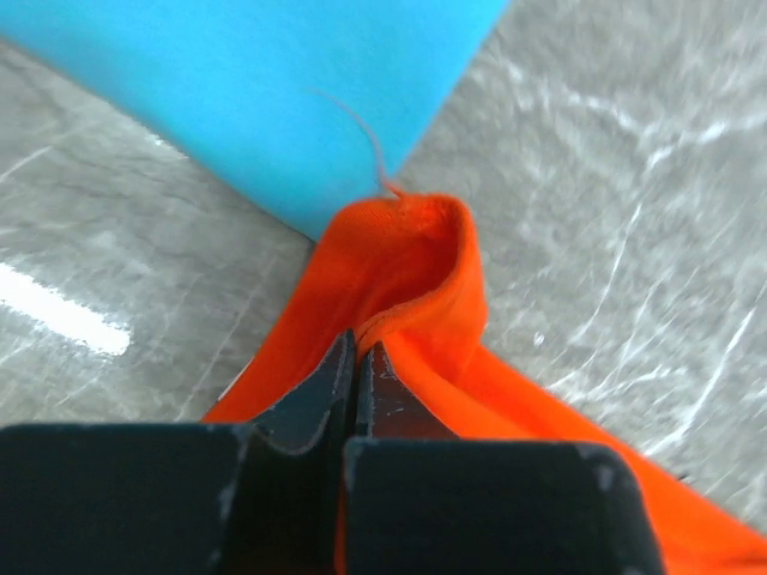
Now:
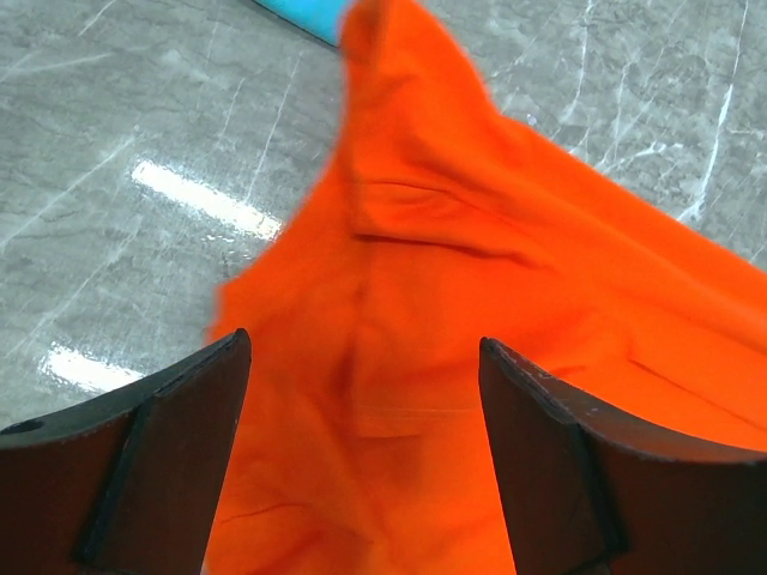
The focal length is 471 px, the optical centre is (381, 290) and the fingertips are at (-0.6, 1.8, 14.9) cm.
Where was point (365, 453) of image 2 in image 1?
out of view
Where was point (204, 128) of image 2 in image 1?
[134, 334]
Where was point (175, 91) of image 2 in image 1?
[101, 285]
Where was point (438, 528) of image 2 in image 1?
out of view
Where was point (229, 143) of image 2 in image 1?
[165, 353]
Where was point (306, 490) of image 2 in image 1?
out of view
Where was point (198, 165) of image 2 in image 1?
[118, 379]
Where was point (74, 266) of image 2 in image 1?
out of view
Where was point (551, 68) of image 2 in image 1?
[576, 283]
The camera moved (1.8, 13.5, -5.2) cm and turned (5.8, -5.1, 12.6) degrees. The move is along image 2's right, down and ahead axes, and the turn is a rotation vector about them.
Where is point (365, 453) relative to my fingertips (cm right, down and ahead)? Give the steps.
Same point in image 1: out of view, so can't triangulate
Depth by eye ≈ 25.6 cm
Right of the camera = (x - centre x) × depth / focal length = (365 - 381) × 25.6 / 471 = -0.9 cm
Down from the camera = (y - centre y) × depth / focal length = (453 - 290) × 25.6 / 471 = 8.9 cm
From the fingertips = (right, down, depth) - fingertips = (-0.9, 8.9, 25.6) - (-0.6, 1.8, 14.9) = (-0.3, 7.1, 10.7) cm
Between the fingers? no
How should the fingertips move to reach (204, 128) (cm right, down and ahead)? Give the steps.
Same point in image 1: (134, 334)
Lens distortion: small
With the camera's turn undone = (134, 334) rotated by (-5.8, 5.1, -12.6) degrees = (201, 427)
Disparity in y = 427 - 128 = 299 px
Pixels from centre = 427 - 290 = 137 px
Depth = (focal length × move down - pixels from centre × move ahead) / disparity = (471 × 13.5 - 137 × (-5.2)) / 299 = (6358.5 - (-712.4)) / 299 = 7070.9 / 299 = 23.6 cm
Right of the camera ≈ -9.0 cm
Down from the camera ≈ -8.2 cm
From the fingertips = (right, down, depth) - fingertips = (-9.0, -8.2, 23.6) - (-0.6, 1.8, 14.9) = (-8.4, -10.0, 8.7) cm
Between the fingers? no
